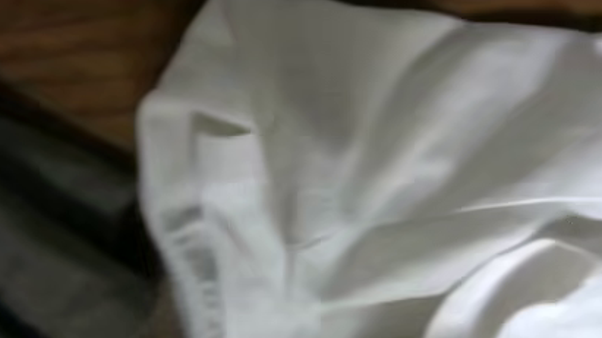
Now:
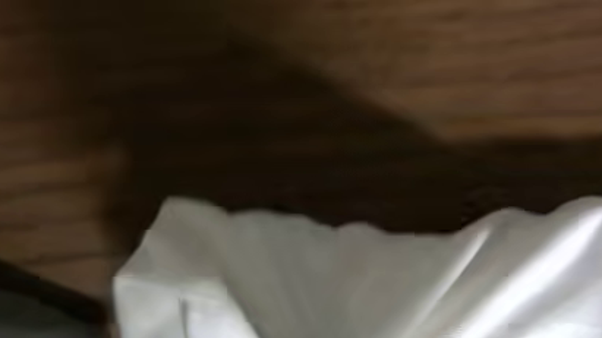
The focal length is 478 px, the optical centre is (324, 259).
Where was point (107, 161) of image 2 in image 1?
[132, 23]
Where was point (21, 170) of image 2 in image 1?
[63, 30]
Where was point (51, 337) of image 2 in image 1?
[85, 170]
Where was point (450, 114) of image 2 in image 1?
out of view
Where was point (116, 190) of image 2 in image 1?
[140, 51]
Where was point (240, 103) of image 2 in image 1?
out of view
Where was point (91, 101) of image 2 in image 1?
out of view
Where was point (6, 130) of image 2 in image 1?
out of view
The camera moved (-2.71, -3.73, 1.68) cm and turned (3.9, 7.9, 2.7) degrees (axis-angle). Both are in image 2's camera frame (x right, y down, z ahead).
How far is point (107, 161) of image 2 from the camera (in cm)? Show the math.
Match in image 1: (132, 23)
Lens distortion: small
Corrected for the turn = (132, 23) rotated by (-3.9, -7.9, -2.7) degrees = (47, 59)
Parallax in y = 59 − 161 = -102 px
Pixels from centre = 59 − 259 = -200 px
Depth = (focal length × move down − pixels from centre × move ahead) / parallax = (478 × (-3.73) − (-200) × 1.68) / (-102) = (-1782.94 − (-336)) / (-102) = -1446.94 / (-102) = 14.2 cm
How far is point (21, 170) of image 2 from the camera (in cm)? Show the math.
Match in image 1: (63, 30)
Lens distortion: small
Corrected for the turn = (63, 30) rotated by (-3.9, -7.9, -2.7) degrees = (-31, 65)
Parallax in y = 65 − 170 = -105 px
Pixels from centre = 65 − 259 = -194 px
Depth = (focal length × move down − pixels from centre × move ahead) / parallax = (478 × (-3.73) − (-194) × 1.68) / (-105) = (-1782.94 − (-325.92)) / (-105) = -1457.02 / (-105) = 13.9 cm
